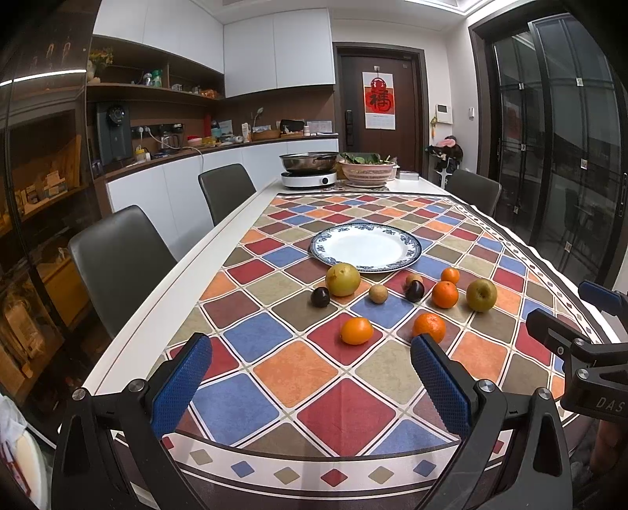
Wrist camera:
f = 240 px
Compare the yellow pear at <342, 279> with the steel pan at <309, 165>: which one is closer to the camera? the yellow pear
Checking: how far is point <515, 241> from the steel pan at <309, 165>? about 794 mm
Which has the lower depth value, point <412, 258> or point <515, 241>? point <412, 258>
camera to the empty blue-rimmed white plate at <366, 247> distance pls about 462 mm
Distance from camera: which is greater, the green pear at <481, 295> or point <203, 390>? the green pear at <481, 295>
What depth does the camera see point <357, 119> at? about 2150 mm
